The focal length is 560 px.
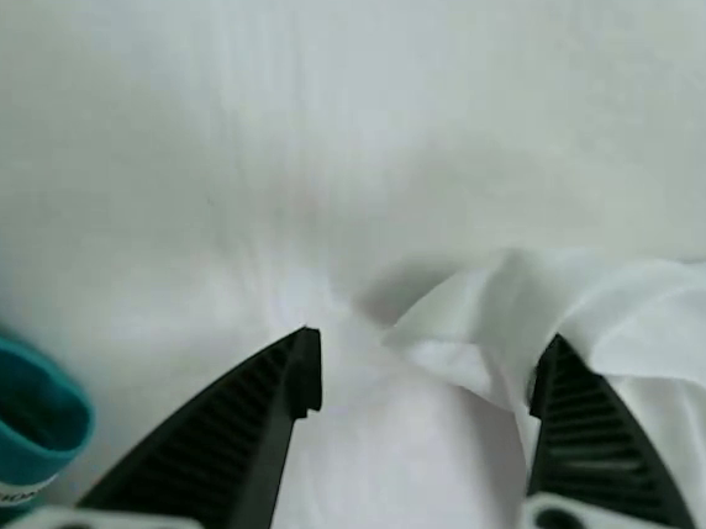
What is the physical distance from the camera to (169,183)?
0.133 metres

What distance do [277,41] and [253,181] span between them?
0.032 m

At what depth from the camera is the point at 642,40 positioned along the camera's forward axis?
0.126m

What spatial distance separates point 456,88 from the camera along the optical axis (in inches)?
5.06

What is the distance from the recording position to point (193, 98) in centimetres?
12.5

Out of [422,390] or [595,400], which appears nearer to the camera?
[595,400]

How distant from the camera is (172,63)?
12.2 centimetres

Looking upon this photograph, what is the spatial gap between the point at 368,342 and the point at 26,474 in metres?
0.092

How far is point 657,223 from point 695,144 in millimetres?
21

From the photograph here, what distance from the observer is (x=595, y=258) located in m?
0.138

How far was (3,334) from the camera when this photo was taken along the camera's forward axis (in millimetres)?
146

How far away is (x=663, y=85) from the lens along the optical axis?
13.1 cm

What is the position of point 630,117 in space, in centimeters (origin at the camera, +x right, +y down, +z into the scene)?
(6.5, -3.4, 13.4)

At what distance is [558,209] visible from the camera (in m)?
0.143

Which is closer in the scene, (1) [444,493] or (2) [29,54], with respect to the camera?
(2) [29,54]

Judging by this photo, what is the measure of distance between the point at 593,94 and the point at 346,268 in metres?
0.071

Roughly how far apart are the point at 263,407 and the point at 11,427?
0.265 feet

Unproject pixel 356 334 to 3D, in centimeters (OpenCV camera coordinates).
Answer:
(0.1, 1.9, 15.1)

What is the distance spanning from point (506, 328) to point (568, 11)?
0.235 feet

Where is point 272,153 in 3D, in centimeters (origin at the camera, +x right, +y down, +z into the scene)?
(-1.9, -2.6, 13.2)
